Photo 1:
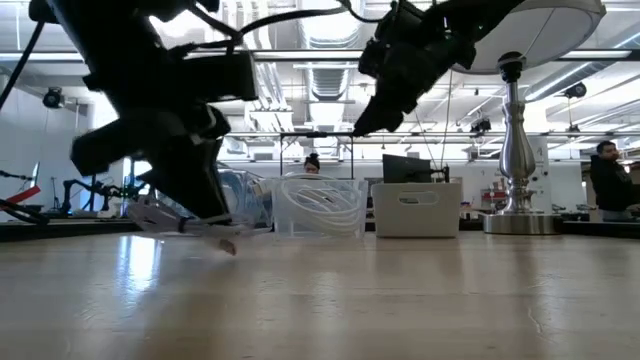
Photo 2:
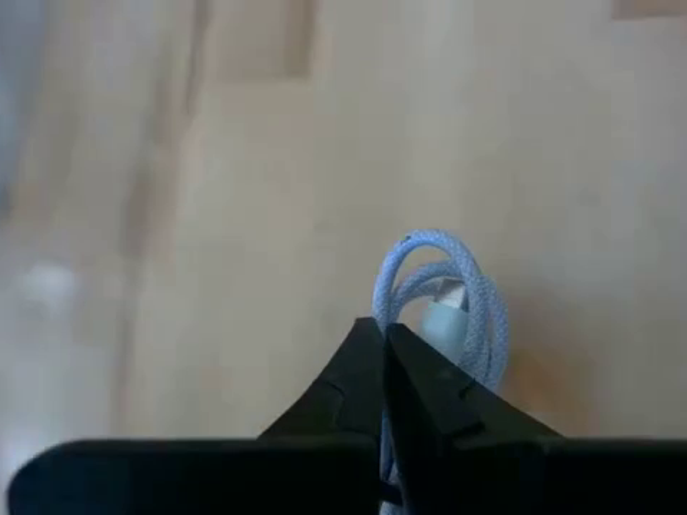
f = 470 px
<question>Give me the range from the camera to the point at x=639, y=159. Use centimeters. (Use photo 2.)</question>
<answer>12.9 cm</answer>
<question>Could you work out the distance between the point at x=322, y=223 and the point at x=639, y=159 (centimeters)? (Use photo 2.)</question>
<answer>9.3 cm</answer>
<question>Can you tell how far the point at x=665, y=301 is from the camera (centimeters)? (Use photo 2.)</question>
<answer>12.2 cm</answer>
